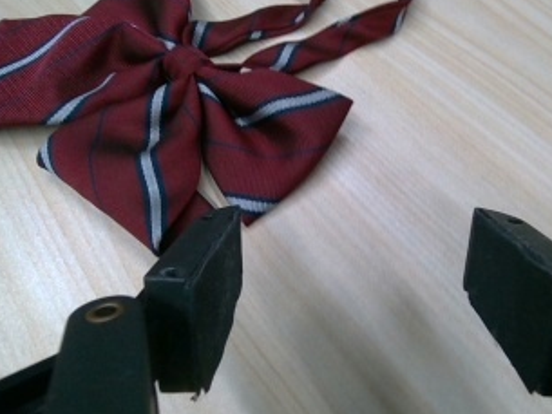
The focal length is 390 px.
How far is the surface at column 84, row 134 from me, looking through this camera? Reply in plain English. The photo places the surface at column 84, row 134 at a depth of 14.7 cm.
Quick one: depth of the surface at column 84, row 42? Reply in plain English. The surface at column 84, row 42 is at a depth of 16.3 cm.
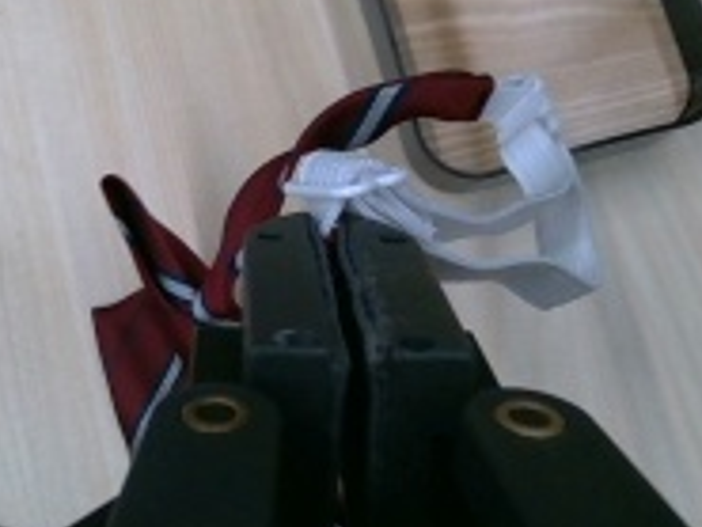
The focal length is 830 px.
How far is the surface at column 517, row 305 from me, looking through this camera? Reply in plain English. The photo places the surface at column 517, row 305 at a depth of 28.6 cm.
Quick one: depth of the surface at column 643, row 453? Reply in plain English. The surface at column 643, row 453 is at a depth of 28.3 cm.
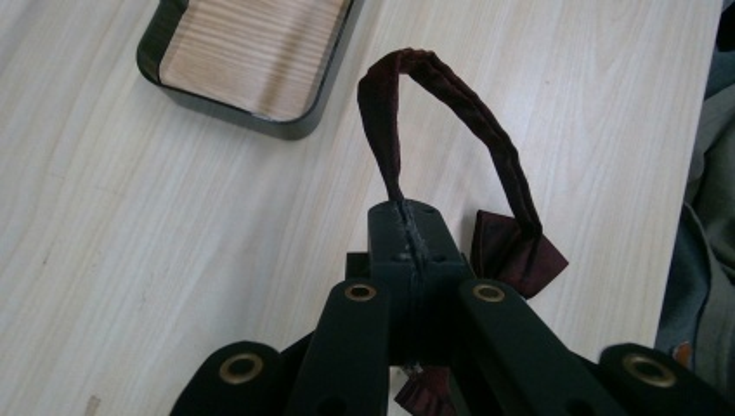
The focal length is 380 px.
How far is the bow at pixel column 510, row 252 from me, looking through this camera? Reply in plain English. The photo places the bow at pixel column 510, row 252 at a depth of 20.4 cm.
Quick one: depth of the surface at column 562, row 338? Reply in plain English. The surface at column 562, row 338 is at a depth of 21.7 cm.
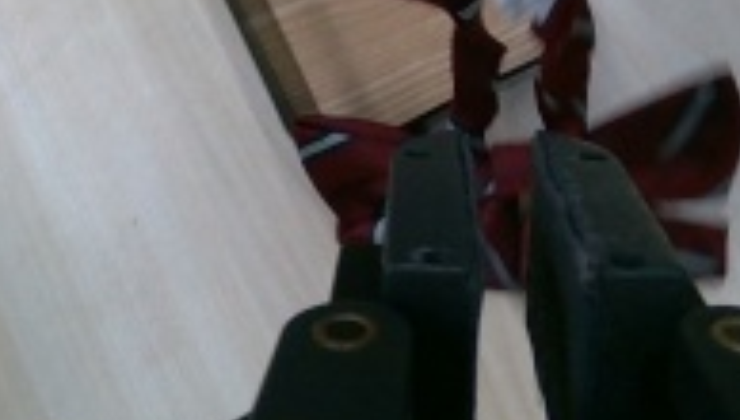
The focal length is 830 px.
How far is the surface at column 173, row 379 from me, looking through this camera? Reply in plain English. The photo places the surface at column 173, row 379 at a depth of 29.8 cm.
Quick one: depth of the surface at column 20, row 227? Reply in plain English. The surface at column 20, row 227 is at a depth of 30.2 cm.
